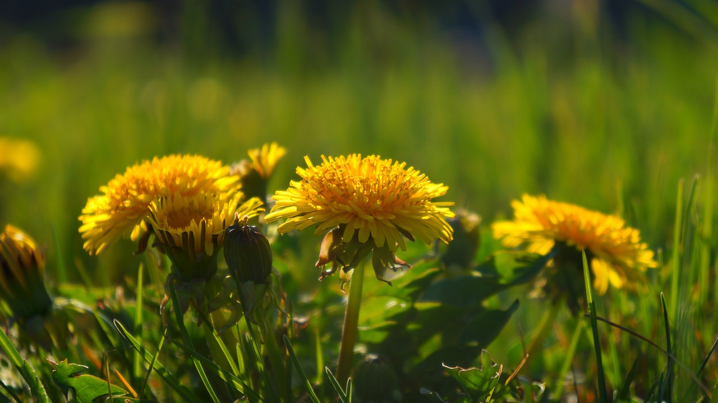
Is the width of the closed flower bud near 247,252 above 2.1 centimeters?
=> no
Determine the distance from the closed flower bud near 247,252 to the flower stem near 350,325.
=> 3.3 centimeters
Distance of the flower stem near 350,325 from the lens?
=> 19.9 centimeters
